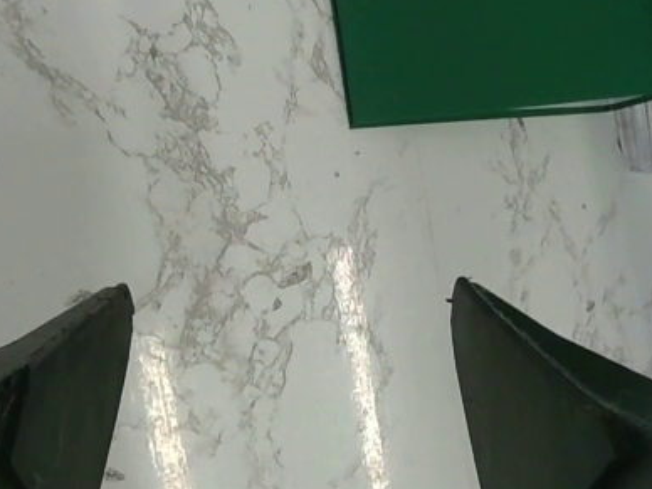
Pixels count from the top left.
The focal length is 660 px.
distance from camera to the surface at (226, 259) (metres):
0.375
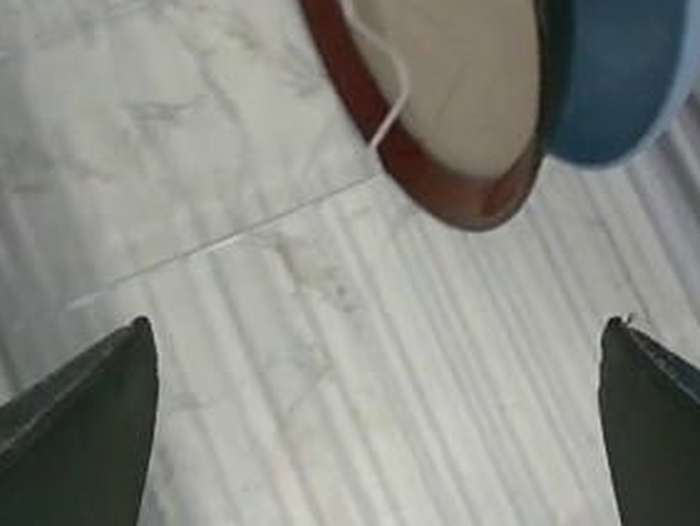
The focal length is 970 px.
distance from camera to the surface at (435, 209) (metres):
0.380
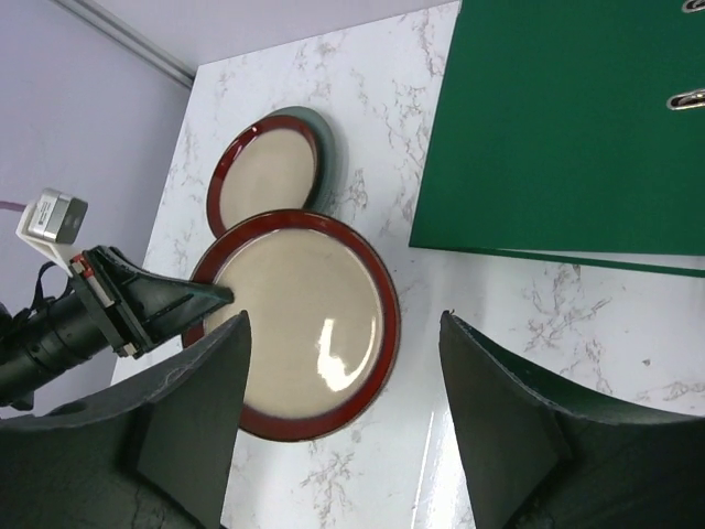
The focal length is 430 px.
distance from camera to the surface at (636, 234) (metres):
0.319
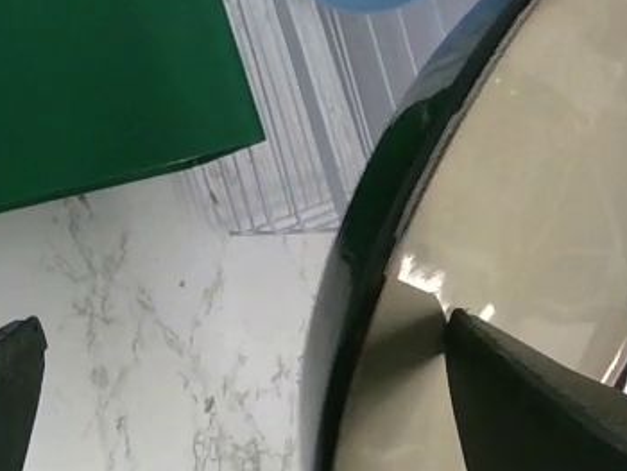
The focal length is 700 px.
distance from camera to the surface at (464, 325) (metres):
0.139
